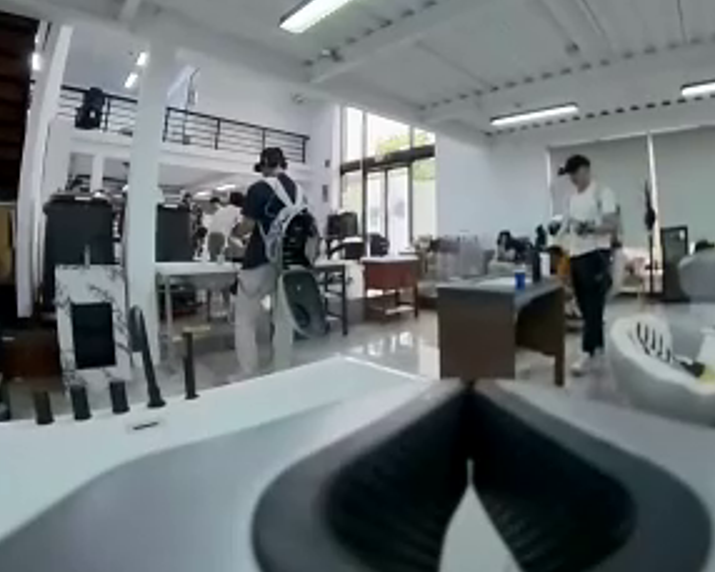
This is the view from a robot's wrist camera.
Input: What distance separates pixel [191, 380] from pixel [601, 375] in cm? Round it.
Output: ~235 cm
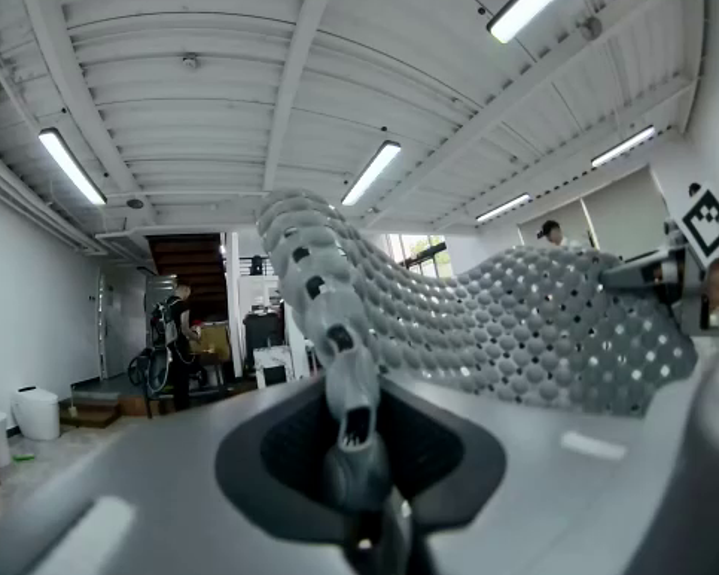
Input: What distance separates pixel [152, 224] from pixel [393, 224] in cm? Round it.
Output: ~407 cm
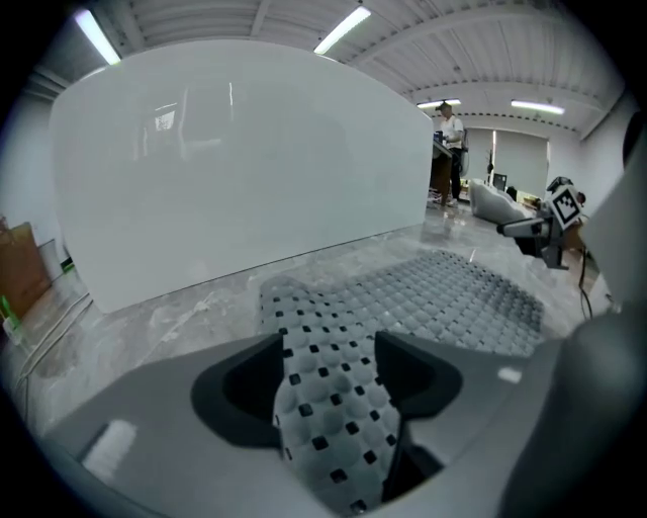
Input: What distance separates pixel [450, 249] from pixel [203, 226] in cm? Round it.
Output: ~68 cm
